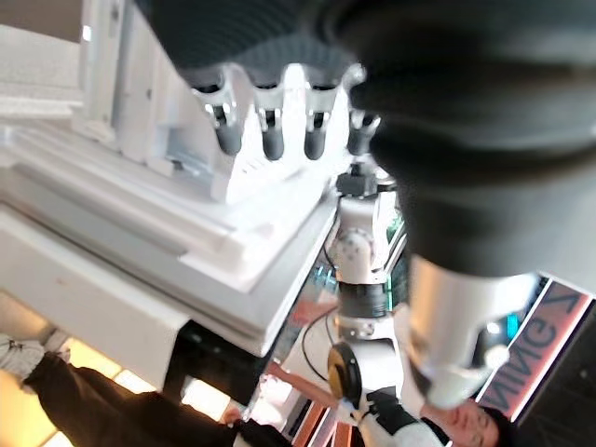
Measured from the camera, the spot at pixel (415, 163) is 62 mm away.
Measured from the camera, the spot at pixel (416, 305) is 90 mm away.
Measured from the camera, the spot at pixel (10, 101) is 849 mm away.
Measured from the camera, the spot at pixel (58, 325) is 188 mm away.
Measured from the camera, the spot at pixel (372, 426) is 332 mm away.
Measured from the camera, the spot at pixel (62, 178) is 223 mm away.
